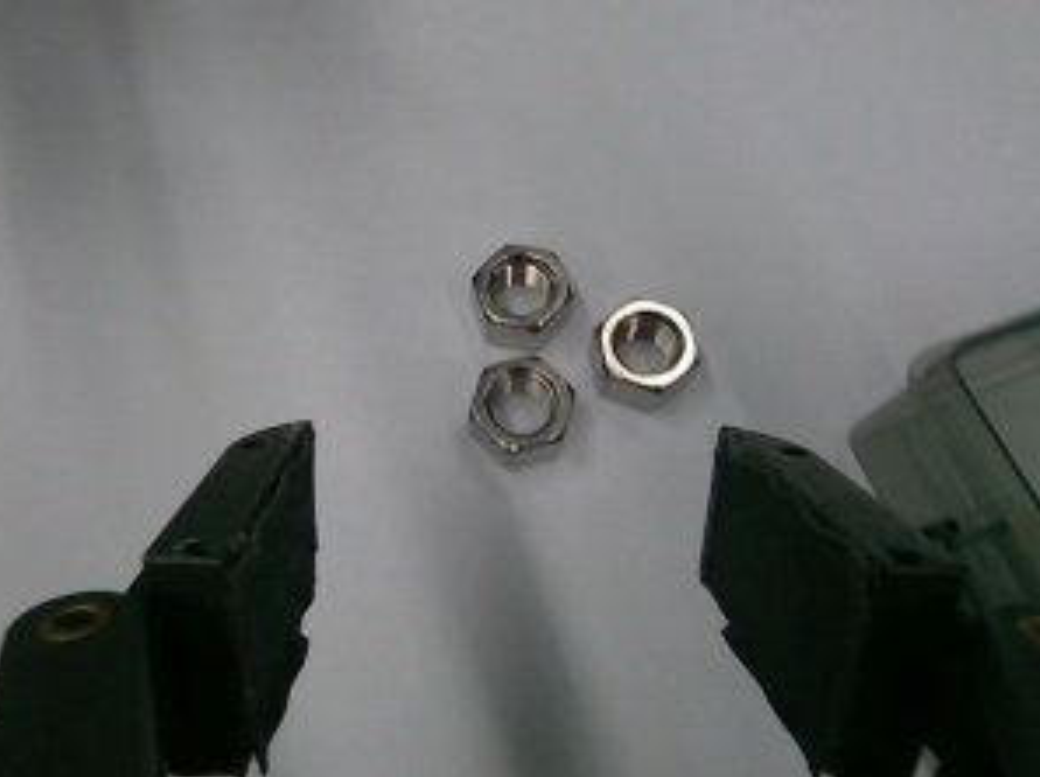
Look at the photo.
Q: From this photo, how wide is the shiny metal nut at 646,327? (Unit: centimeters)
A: Looks like 2.1 centimeters.
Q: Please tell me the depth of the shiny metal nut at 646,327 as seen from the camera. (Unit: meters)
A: Maybe 0.173 meters.
